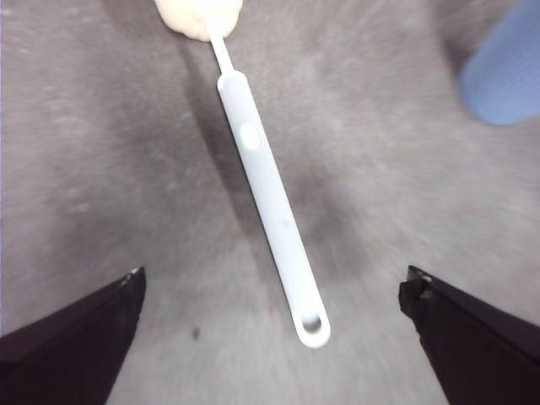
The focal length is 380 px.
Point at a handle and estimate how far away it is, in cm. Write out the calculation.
Position in the image: (268, 198)
Opposite edges: (227, 72), (319, 346)
Size in the image = sqrt((319 - 227)**2 + (346 - 72)**2) = 289 px
Physical size ~ 17.2 cm
Distance = focal length * physical size / size in the image = 380 * 17.2 / 289 = 22.6 cm
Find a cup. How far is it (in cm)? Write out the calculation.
Position in the image: (505, 71)
Opposite edges: (499, 20), (499, 124)
Size in the image = 124 - 20 = 104 px
Physical size ~ 7.0 cm
Distance = focal length * physical size / size in the image = 380 * 7.0 / 104 = 25.6 cm
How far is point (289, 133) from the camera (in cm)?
25.3
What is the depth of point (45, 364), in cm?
8.3
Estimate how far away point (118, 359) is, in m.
0.11
